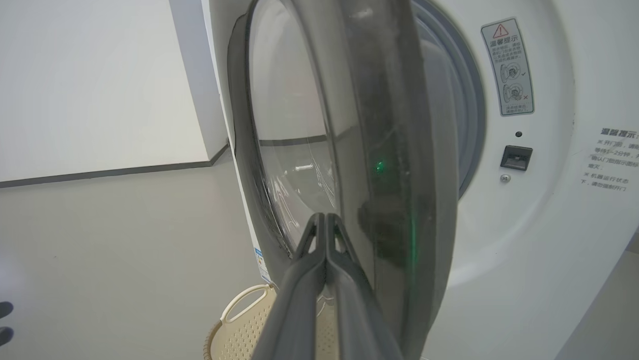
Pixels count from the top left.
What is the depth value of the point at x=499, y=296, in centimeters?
25.5 cm
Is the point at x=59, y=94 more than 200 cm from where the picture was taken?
No
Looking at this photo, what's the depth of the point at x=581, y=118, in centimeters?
16.9 cm
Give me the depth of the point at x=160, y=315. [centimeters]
59.1 cm
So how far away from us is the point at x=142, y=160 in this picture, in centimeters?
137.1 cm
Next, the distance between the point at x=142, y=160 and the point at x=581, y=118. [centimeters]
168.2 cm
